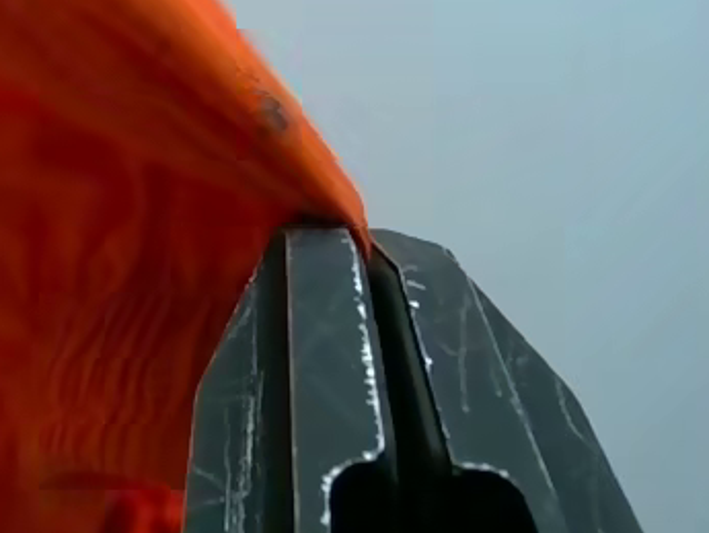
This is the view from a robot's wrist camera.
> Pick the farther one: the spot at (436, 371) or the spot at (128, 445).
the spot at (128, 445)
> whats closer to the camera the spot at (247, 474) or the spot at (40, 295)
the spot at (247, 474)
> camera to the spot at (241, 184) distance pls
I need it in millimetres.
88 millimeters
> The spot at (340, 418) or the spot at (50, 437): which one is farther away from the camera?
the spot at (50, 437)
